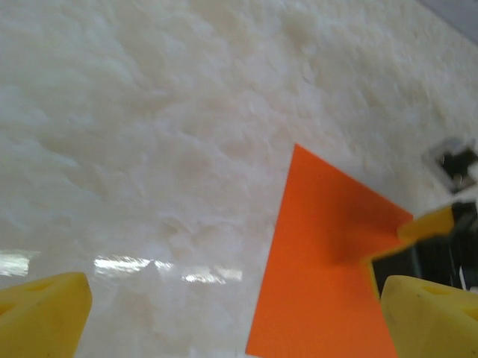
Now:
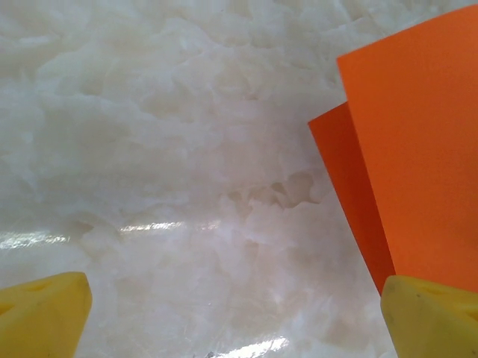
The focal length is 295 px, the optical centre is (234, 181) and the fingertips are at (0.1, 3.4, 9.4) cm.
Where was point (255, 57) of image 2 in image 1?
[298, 123]
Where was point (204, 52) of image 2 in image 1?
[264, 115]
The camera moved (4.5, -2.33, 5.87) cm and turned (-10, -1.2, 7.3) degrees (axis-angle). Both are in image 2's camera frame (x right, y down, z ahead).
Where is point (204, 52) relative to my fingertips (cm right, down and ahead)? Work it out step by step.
Same point in image 1: (264, 115)
Lens distortion: small
Corrected for the turn = (264, 115) rotated by (10, 1.2, -7.3) degrees = (260, 54)
Parallax in x = 260 − 204 = 56 px
Pixels from centre = 260 − 234 = 26 px
Depth = (focal length × move right − pixels from centre × move ahead) / parallax = (295 × 4.5 − 26 × 5.87) / 56 = (1327.5 − 152.62) / 56 = 1174.88 / 56 = 21.0 cm
Right of the camera = (x − centre x) × depth / focal length = (204 − 234) × 21.0 / 295 = -2.1 cm
Down from the camera = (y − centre y) × depth / focal length = (52 − 181) × 21.0 / 295 = -9.2 cm
From the fingertips = (right, down, depth) − fingertips = (-2.1, -9.2, 21.0) − (0.1, 3.4, 9.4) = (-2.2, -12.6, 11.6) cm
Would the fingertips close on that exact spot? no
